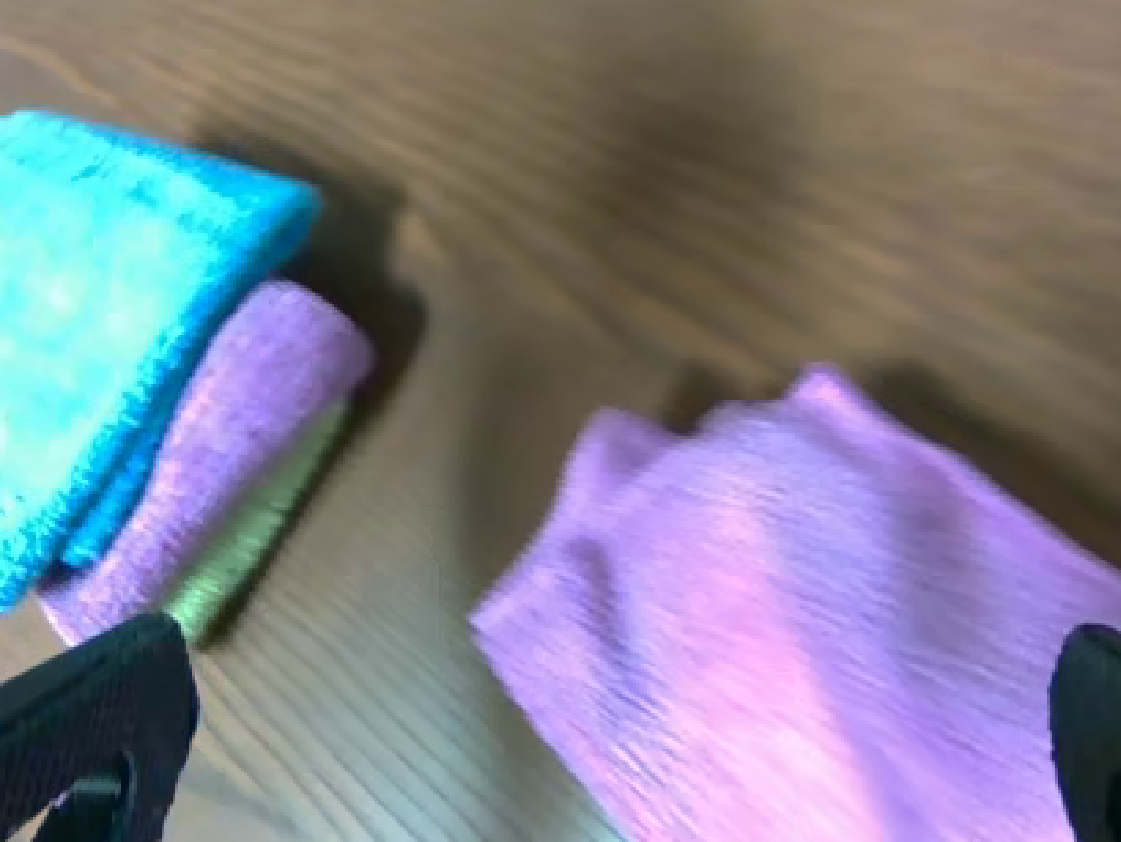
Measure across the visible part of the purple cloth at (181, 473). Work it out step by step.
True size ≈ 13.0 cm
Endpoints: (48, 619), (332, 309)
Apparent size = √((332 - 48)² + (619 - 309)²) = 420 px
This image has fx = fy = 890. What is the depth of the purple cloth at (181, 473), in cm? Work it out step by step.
Depth = focal length × true size / apparent size = 890 × 13.0 / 420 = 27.5 cm
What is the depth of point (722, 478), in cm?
21.2
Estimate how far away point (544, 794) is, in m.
0.254
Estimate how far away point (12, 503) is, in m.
0.274
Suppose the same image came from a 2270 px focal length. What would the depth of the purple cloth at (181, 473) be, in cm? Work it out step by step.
Depth = focal length × true size / apparent size = 2270 × 13.0 / 420 = 70.3 cm
